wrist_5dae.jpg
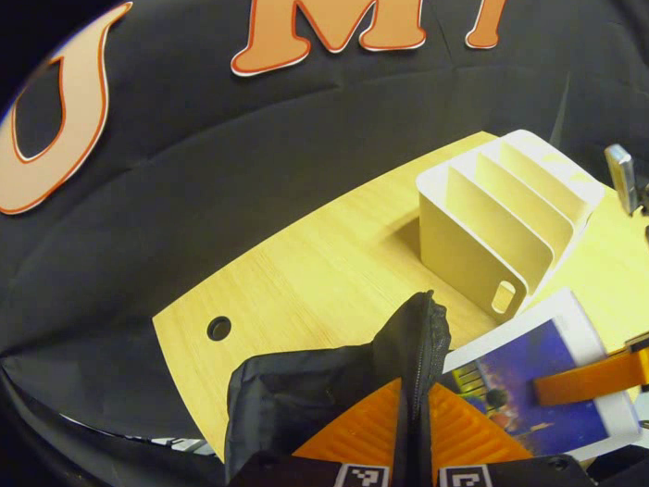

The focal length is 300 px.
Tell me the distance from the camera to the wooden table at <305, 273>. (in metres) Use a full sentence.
The range from the camera to the wooden table at <305, 273> is 0.579 meters.
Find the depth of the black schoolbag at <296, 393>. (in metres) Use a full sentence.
From the lens, the black schoolbag at <296, 393> is about 0.338 meters away.
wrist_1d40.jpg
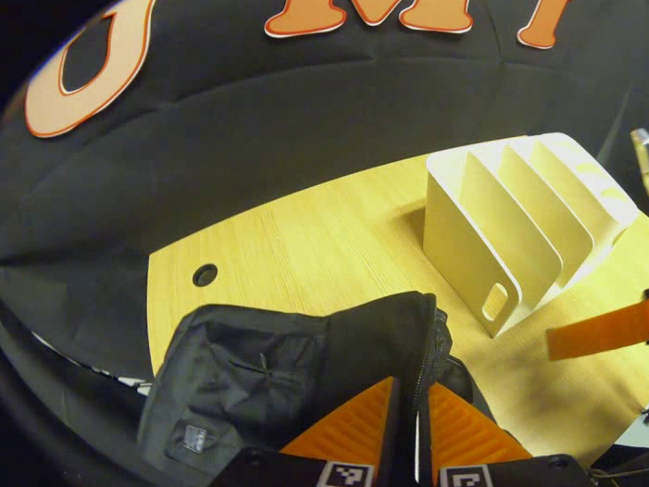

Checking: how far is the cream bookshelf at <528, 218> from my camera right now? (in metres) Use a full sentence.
The distance between the camera and the cream bookshelf at <528, 218> comes out to 0.313 meters.
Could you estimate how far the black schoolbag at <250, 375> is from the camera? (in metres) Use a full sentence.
The range from the camera to the black schoolbag at <250, 375> is 0.339 meters.
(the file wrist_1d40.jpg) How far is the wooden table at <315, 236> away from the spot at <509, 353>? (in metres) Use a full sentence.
Between the wooden table at <315, 236> and the spot at <509, 353>, the distance is 0.413 meters.
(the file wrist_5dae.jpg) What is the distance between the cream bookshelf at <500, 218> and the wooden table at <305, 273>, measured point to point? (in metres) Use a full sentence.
The cream bookshelf at <500, 218> and the wooden table at <305, 273> sit about 0.373 meters from each other.
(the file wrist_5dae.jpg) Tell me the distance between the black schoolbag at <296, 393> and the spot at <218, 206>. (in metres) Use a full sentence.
Going straight from the black schoolbag at <296, 393> to the spot at <218, 206> covers 0.386 meters.
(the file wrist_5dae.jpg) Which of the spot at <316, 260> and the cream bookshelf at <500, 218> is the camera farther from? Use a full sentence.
Between the cream bookshelf at <500, 218> and the spot at <316, 260>, the one that lies farther from the camera is the spot at <316, 260>.
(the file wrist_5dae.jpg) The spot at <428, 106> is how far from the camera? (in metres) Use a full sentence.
The distance from the camera to the spot at <428, 106> is 0.605 meters.
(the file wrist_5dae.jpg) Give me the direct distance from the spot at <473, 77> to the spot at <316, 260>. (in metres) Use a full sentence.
The distance of the spot at <473, 77> from the spot at <316, 260> is about 0.626 meters.
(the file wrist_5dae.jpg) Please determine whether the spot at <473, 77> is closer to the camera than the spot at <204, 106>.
No
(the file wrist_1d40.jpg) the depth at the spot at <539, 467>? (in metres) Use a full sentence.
The spot at <539, 467> appears at a camera distance of 0.041 meters.
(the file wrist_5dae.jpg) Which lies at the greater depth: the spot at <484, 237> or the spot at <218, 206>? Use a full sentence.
From the camera's viewpoint, the farther of the spot at <484, 237> and the spot at <218, 206> is the spot at <218, 206>.
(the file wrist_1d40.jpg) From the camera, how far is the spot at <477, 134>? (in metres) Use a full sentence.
The distance from the camera to the spot at <477, 134> is 0.657 meters.
